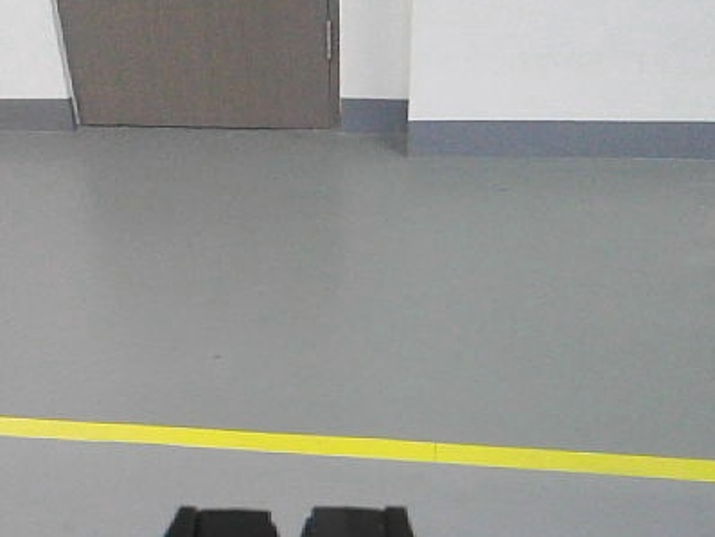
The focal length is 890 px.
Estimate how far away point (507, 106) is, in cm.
261.2
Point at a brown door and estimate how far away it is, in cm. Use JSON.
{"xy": [194, 36], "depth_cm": 292.0}
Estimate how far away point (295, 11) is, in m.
2.813
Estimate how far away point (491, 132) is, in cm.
265.9
